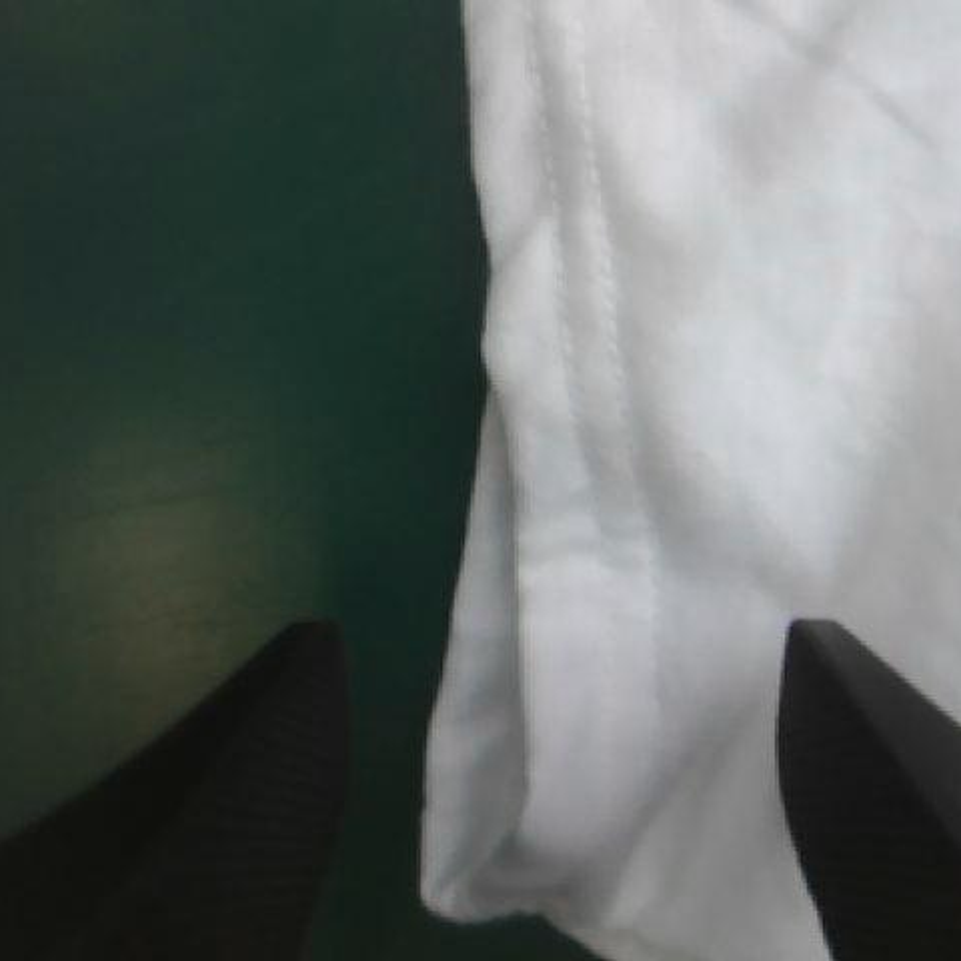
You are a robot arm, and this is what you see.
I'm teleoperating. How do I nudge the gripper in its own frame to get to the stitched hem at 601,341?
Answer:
Right: 0.4 centimeters, up: 3.9 centimeters and forward: 1.6 centimeters
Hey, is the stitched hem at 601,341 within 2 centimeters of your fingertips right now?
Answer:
No
